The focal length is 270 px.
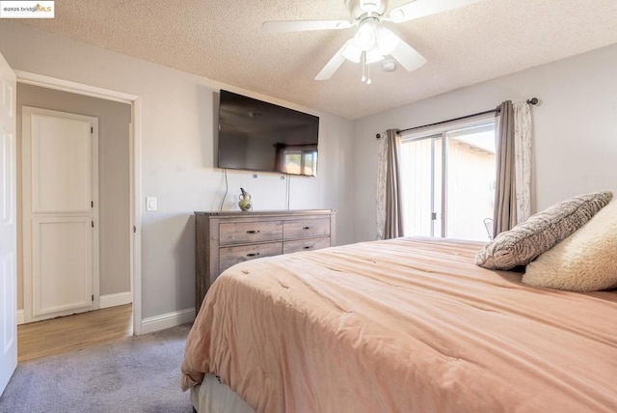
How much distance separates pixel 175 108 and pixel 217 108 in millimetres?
427

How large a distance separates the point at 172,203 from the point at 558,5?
3387 millimetres

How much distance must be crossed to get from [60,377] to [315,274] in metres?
1.98

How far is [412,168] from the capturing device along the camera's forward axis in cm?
382

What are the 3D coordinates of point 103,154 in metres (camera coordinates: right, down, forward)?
(-2.38, -0.60, 3.17)

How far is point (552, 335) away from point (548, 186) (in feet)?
8.80

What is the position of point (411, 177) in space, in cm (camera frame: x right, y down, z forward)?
(144, -41, 383)

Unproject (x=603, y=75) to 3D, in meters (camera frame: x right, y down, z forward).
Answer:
(2.52, -1.12, 2.33)

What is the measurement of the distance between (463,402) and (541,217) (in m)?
0.97

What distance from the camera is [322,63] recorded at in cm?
258

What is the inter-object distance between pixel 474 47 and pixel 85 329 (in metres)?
4.34

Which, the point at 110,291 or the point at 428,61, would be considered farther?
the point at 110,291

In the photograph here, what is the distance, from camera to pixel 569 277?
0.92 meters

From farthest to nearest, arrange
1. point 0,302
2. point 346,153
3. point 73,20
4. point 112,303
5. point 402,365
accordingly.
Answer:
1. point 346,153
2. point 112,303
3. point 73,20
4. point 0,302
5. point 402,365

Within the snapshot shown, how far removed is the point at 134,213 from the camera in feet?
8.09

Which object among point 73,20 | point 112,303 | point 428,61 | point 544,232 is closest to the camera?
point 544,232

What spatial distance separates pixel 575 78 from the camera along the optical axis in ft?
8.07

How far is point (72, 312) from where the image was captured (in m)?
2.96

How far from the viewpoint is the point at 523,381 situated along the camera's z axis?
0.49 m

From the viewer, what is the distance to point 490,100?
2943 mm

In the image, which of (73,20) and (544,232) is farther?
(73,20)

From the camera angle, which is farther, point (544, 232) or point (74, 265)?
point (74, 265)

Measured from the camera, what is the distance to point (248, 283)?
3.79 ft
